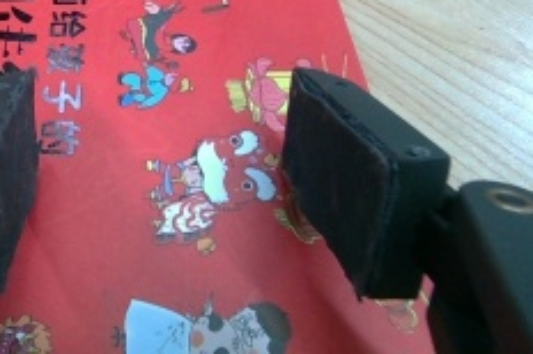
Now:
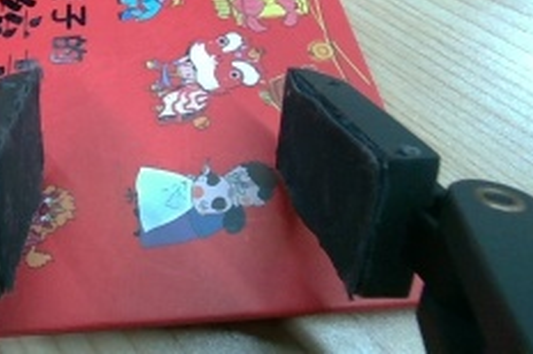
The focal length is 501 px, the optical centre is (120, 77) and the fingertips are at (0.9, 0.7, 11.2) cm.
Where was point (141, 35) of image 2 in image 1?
[142, 126]
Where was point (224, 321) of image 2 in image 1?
out of view
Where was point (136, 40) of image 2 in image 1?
[137, 132]
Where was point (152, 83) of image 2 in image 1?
[152, 190]
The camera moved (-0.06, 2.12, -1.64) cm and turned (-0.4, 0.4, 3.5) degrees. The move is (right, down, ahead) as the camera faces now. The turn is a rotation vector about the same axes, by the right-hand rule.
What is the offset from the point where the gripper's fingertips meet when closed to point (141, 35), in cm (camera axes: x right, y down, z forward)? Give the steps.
Same point in image 1: (142, 126)
Lens distortion: small
Without the rotation = (142, 126) rotated by (0.4, -0.4, -3.5) degrees = (141, 121)
Shift in y = 121 - 35 = 86 px
Pixels from centre = 121 - 77 = 44 px
Depth = (focal length · move down - pixels from centre · move ahead) / shift = (501 · 2.12 - 44 · (-1.64)) / 86 = (1062.12 - (-72.16)) / 86 = 1134.28 / 86 = 13.2 cm
Right of the camera = (x - centre x) · depth / focal length = (141 - 120) · 13.2 / 501 = 0.6 cm
Down from the camera = (y - centre y) · depth / focal length = (35 - 77) · 13.2 / 501 = -1.1 cm
Offset = (right, down, depth) - fingertips = (0.6, -1.1, 13.2) - (0.9, 0.7, 11.2) = (-0.3, -1.8, 2.0) cm
Between the fingers? no
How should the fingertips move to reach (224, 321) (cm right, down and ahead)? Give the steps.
Same point in image 1: out of view, so can't triangulate
Estimated depth ≈ 10.0 cm
Right of the camera = (x - centre x) · depth / focal length = (224 - 120) · 10.0 / 501 = 2.1 cm
Down from the camera = (y - centre y) · depth / focal length = (321 - 77) · 10.0 / 501 = 4.9 cm
Offset = (right, down, depth) - fingertips = (2.1, 4.9, 10.0) - (0.9, 0.7, 11.2) = (1.2, 4.2, -1.2) cm
Between the fingers? no
